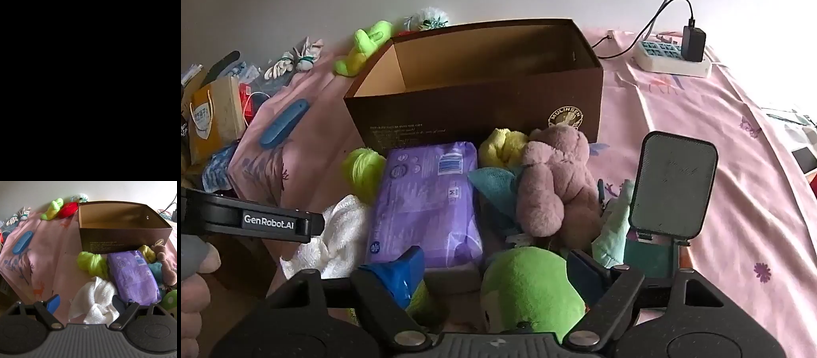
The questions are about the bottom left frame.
[request] Depth ordering question: the crumpled white towel @ (96,298) in front of the surface at (33,195) relative to the camera? Write 1 for yes and 0 for no.
[reply] 1
[request] Which is closer to the camera if you compare the surface at (163,260) and the surface at (35,237)? Reply in plain English.
[reply] Of the surface at (163,260) and the surface at (35,237), nearest the camera position is the surface at (163,260).
[request] Report the depth value at the surface at (41,219). Answer in mm. Reply in plain English.
[reply] The surface at (41,219) is at a depth of 518 millimeters.
[request] What's the depth of the surface at (20,318) in this frame? Answer in mm. Reply in plain English.
[reply] The surface at (20,318) sits 56 millimeters from the camera.
[request] Between the surface at (134,242) and the surface at (88,293), which is further from where the shot was taken? Reply in plain English.
[reply] Seen from the camera, of the surface at (88,293) and the surface at (134,242) the further one is the surface at (134,242).
[request] I'm wondering how far the surface at (134,242) is from the crumpled white towel @ (96,298). Answer in mm. Reply in plain English.
[reply] The distance separating the crumpled white towel @ (96,298) and the surface at (134,242) is roughly 203 millimeters.
